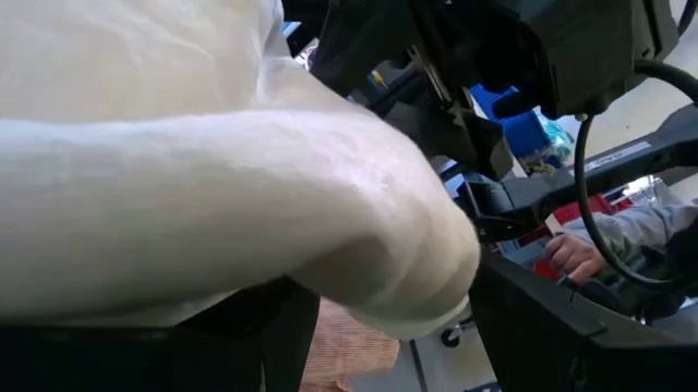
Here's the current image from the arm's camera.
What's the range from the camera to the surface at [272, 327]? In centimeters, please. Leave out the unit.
6.3
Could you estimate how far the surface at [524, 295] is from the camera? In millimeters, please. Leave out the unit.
72
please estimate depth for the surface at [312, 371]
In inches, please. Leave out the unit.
7.1
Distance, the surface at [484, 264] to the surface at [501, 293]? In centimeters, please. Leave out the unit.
1.0
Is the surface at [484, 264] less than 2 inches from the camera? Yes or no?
no
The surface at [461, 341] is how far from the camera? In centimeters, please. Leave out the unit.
229.1
